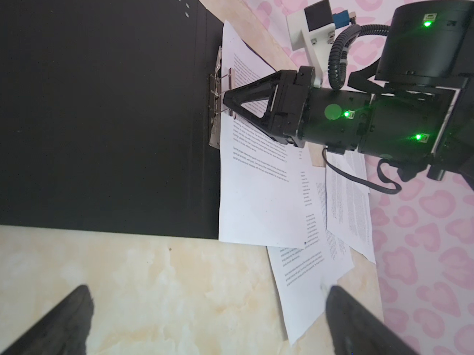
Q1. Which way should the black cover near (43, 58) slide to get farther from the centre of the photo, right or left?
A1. left

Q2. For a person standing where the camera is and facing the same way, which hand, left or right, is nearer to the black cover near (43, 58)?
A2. left

